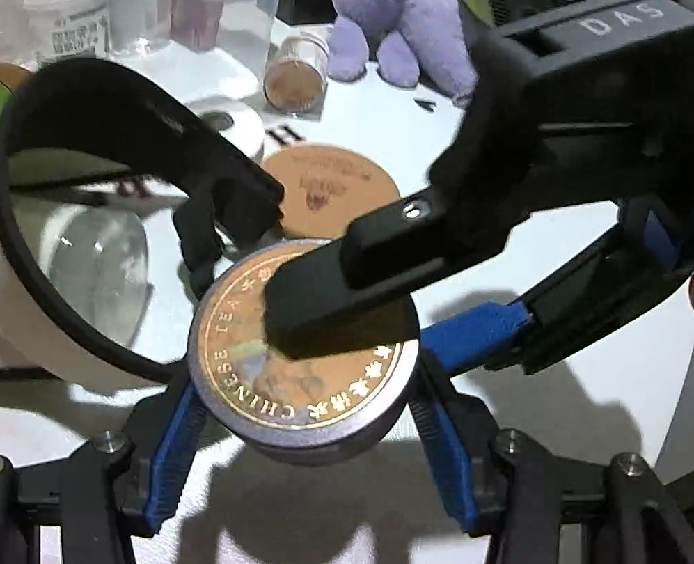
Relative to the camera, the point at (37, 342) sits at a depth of 0.116 metres.
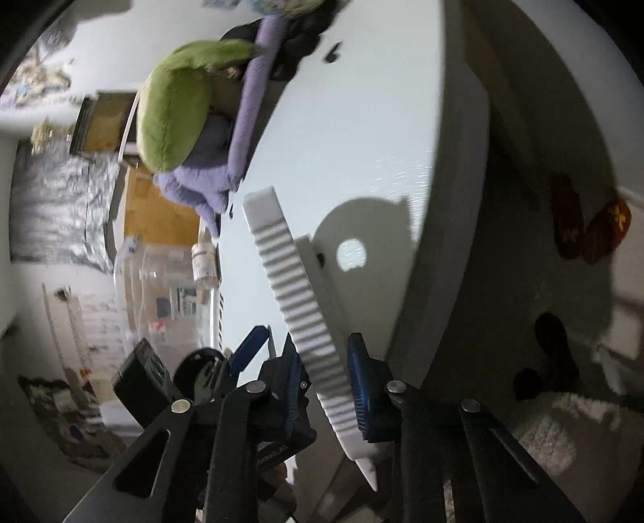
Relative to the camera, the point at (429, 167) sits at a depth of 0.106 metres.
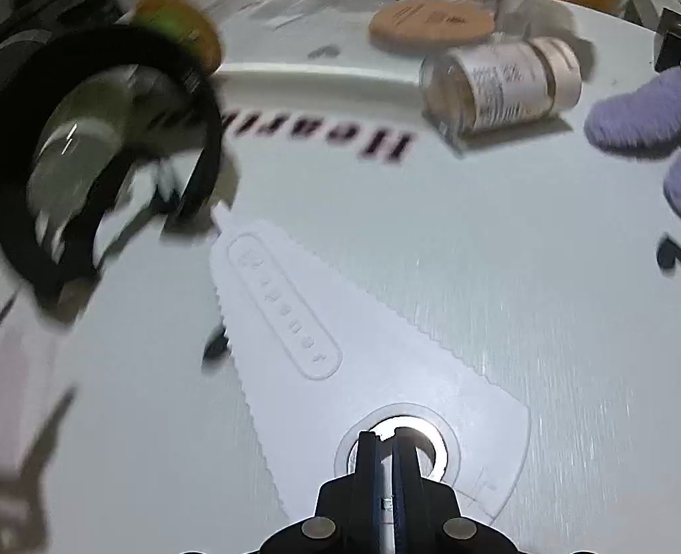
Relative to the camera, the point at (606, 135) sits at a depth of 0.193 metres.
